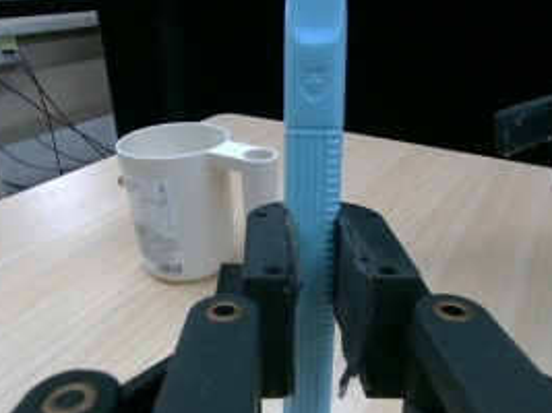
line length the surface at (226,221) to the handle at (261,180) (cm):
6
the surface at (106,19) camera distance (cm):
124
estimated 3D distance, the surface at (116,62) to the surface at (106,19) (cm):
12
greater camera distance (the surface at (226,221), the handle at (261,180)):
surface at (226,221)
